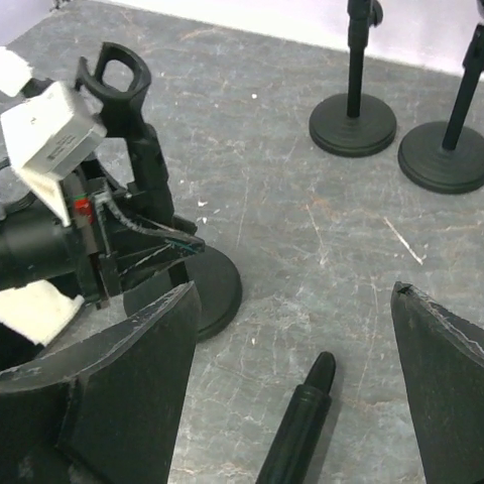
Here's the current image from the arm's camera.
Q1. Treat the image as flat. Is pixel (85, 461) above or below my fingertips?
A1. below

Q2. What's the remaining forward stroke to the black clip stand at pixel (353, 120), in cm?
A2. 38.3

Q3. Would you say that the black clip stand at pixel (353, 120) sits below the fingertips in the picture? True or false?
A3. false

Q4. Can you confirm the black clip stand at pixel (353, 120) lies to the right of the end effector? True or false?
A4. true

